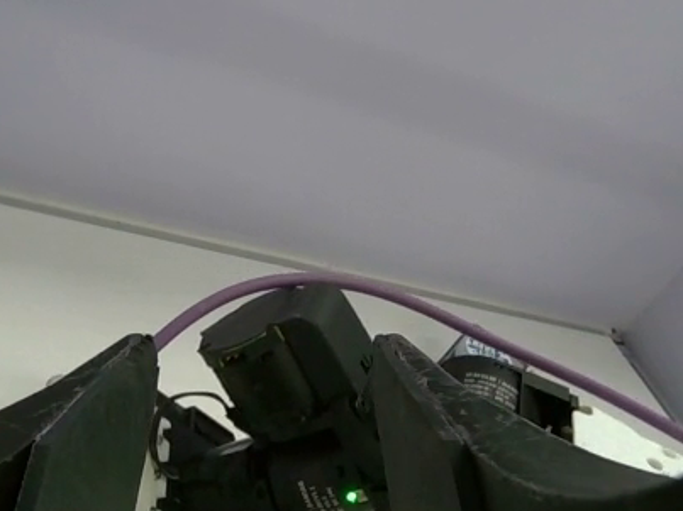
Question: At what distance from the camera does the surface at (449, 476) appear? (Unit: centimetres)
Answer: Approximately 8.1 cm.

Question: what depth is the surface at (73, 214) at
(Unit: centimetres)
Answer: I'd say 77.8 cm.

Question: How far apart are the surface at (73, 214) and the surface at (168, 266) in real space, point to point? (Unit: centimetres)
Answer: Just about 14.3 cm.

